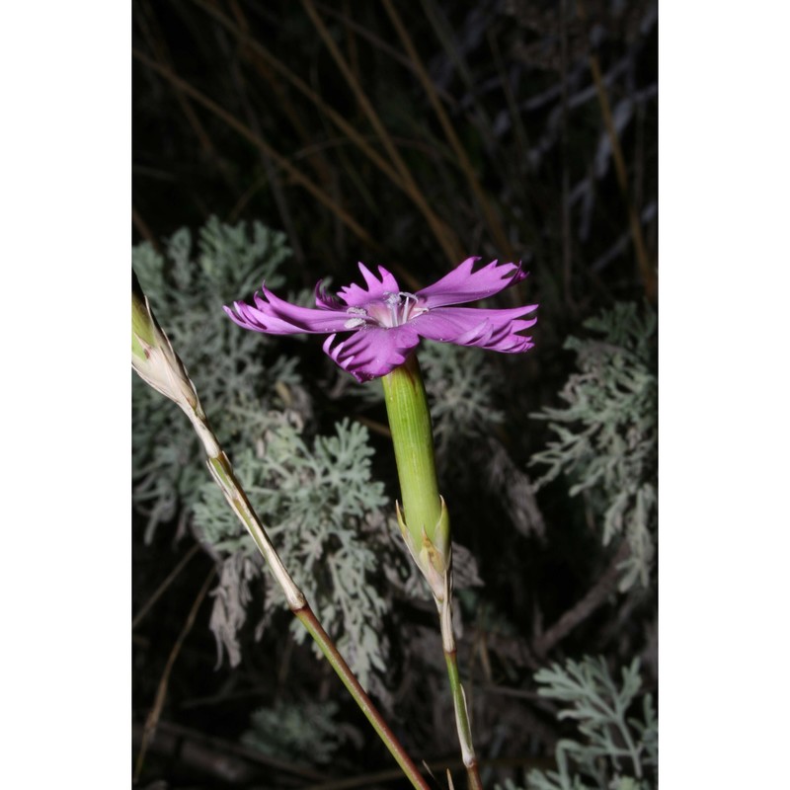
What's the biggest dimension of the purple flower seen at 399,317 (centimetres)? Roughly is fine. Digits only.
3
